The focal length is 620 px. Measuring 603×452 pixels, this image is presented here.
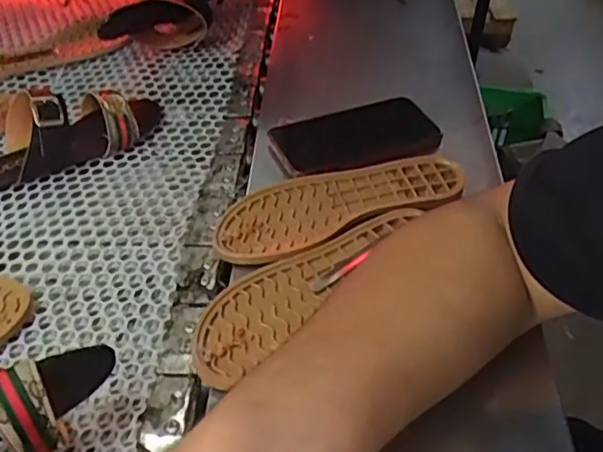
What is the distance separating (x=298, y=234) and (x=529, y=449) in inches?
9.45

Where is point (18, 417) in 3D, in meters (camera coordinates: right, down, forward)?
(-0.164, 0.111, 0.358)

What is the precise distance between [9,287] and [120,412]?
154mm

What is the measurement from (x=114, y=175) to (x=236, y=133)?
0.139 metres

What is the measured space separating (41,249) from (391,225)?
1.011 feet

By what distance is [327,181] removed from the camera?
572 millimetres

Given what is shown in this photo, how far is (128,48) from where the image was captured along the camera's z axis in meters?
0.805

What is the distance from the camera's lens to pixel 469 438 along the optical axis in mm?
418

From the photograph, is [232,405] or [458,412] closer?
[232,405]

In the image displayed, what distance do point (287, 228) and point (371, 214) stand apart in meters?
0.073

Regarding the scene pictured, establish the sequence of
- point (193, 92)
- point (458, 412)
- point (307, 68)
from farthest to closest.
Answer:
point (307, 68), point (193, 92), point (458, 412)

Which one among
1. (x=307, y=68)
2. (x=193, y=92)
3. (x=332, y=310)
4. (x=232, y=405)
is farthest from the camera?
(x=307, y=68)

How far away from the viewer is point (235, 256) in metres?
0.506

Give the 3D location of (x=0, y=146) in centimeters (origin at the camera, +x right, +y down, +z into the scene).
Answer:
(-32.3, -8.5, 66.2)

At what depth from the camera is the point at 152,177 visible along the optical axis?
614 millimetres

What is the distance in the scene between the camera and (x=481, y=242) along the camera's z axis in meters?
0.388

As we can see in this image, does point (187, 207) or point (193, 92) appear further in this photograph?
point (193, 92)

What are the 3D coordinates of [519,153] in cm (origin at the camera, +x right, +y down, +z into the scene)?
(39.6, -13.1, 112.1)

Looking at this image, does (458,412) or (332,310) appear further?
(458,412)

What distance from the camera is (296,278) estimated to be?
1.611 ft

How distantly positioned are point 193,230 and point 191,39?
344 millimetres

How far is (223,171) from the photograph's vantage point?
635mm

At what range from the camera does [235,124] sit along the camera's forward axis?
69.2 cm
